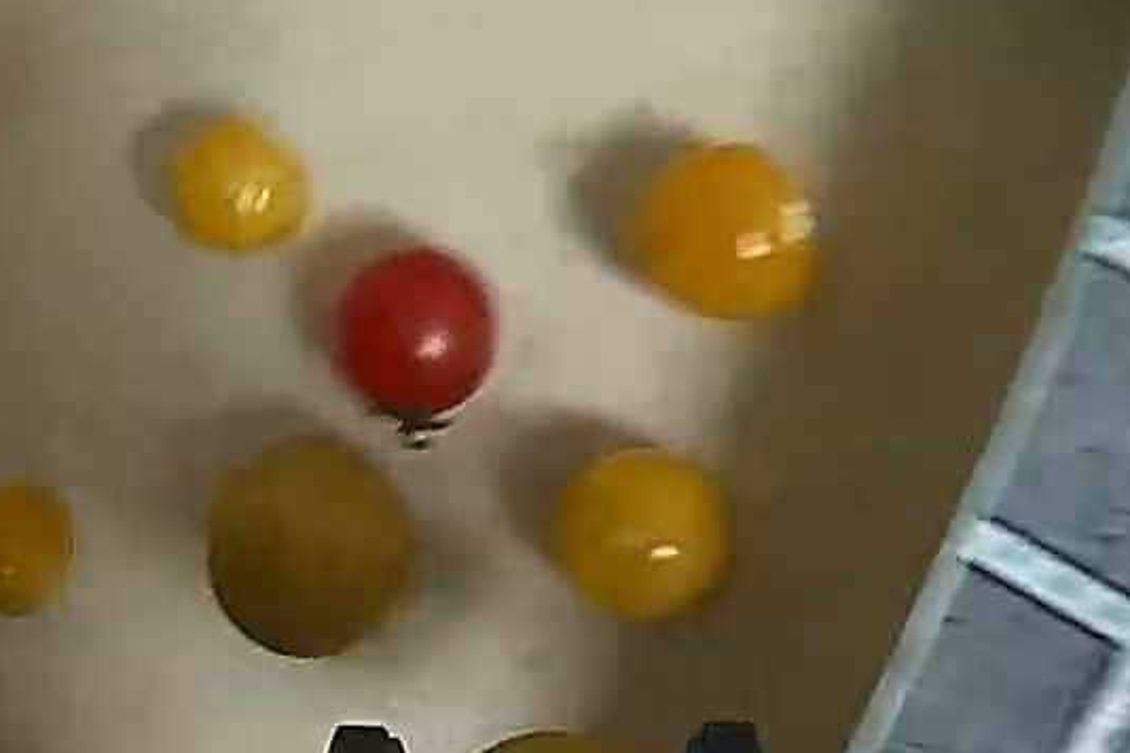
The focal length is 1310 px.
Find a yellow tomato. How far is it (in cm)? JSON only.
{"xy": [726, 225], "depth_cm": 15.0}
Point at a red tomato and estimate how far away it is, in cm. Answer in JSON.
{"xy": [420, 320], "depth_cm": 15.9}
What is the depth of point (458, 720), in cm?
17.1
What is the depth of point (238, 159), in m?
0.174
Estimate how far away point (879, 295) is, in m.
0.160
